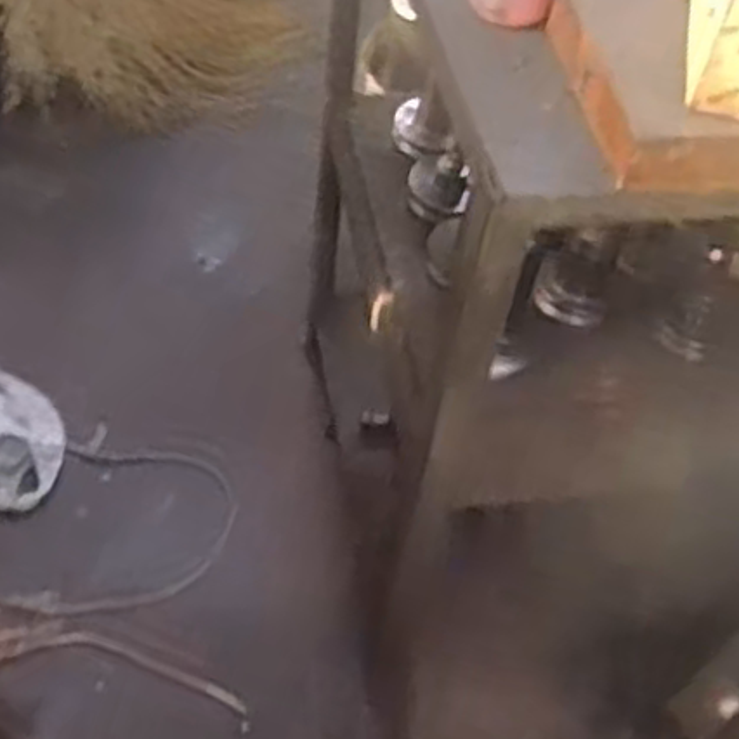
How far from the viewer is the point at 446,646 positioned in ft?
4.700

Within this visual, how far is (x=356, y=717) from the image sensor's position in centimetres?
142.2

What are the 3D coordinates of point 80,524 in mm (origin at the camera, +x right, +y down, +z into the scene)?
(-408, 218, 1572)

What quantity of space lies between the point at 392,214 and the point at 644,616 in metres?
0.599

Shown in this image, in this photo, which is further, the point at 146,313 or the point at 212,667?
the point at 146,313

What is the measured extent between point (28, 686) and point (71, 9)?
1.141m

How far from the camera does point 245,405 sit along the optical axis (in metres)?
1.669

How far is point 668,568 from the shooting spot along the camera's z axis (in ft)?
4.627

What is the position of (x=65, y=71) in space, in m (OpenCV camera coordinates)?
(-0.546, -0.533, 1.936)

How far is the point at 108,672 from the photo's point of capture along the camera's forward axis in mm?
1420

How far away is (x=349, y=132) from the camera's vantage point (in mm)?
1325

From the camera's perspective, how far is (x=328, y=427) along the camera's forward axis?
1.577m

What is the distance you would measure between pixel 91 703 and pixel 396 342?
62.3 centimetres

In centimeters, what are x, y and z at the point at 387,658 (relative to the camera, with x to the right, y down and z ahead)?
(2.2, 36.2, 143.0)

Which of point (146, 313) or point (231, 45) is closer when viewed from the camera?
point (146, 313)

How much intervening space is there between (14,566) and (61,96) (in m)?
0.897

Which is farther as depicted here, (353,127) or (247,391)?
(247,391)

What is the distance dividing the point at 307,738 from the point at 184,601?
245 millimetres

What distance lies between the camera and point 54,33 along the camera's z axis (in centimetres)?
188.9

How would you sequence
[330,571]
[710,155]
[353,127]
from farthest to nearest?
[330,571] → [353,127] → [710,155]

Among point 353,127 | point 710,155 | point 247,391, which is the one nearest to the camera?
point 710,155

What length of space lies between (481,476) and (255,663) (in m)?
0.463

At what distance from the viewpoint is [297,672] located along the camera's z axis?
145.4 cm
